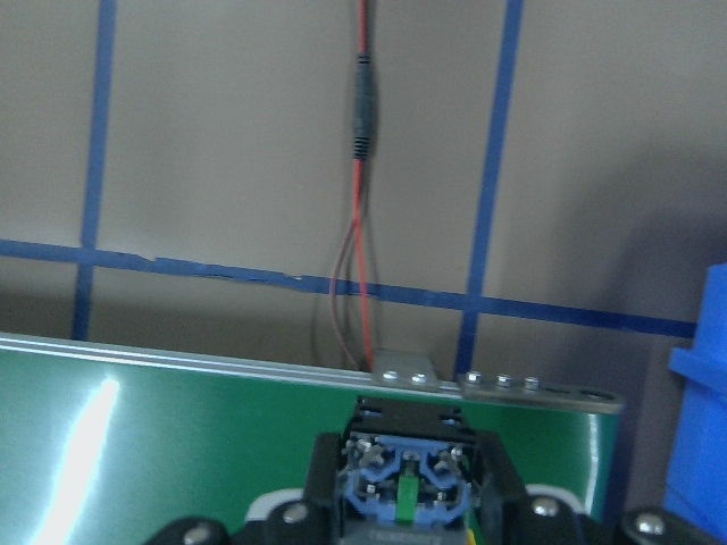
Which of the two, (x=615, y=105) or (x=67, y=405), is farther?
(x=615, y=105)

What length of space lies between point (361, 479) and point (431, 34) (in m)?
0.259

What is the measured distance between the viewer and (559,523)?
0.348 ft

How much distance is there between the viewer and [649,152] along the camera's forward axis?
0.314 metres

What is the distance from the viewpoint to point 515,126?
1.029 feet

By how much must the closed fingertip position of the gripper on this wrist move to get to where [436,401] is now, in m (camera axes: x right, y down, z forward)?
(0.022, 0.005, 0.095)

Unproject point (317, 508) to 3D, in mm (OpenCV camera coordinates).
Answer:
(-11, 52, 116)

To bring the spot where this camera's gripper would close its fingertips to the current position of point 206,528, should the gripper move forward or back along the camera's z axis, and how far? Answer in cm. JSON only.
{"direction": "back", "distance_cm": 5.4}

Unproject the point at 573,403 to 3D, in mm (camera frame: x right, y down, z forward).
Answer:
(100, 64, 256)

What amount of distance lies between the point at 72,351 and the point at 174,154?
0.420 feet

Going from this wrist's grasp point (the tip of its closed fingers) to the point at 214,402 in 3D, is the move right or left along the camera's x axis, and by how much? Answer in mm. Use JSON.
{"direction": "left", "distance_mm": 86}

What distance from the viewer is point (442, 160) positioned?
0.316 metres

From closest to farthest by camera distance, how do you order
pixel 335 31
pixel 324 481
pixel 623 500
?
pixel 324 481
pixel 335 31
pixel 623 500

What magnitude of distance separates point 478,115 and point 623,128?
0.086 metres

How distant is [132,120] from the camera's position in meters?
0.316

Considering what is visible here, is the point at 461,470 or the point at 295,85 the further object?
the point at 295,85

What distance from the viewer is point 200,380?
25.8 centimetres

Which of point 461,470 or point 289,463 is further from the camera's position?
point 289,463

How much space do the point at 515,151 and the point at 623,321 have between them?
0.123 meters

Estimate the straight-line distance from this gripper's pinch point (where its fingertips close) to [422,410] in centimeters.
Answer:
1.6

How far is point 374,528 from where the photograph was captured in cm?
14.1

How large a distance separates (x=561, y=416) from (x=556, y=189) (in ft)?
0.444

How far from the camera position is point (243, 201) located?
1.048ft

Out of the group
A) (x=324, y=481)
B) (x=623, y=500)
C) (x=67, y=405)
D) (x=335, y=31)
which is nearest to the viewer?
(x=324, y=481)

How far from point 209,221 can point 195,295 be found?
46 millimetres

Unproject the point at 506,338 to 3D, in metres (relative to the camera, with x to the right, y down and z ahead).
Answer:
(0.086, 0.041, 0.324)

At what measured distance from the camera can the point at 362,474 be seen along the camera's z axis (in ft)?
0.476
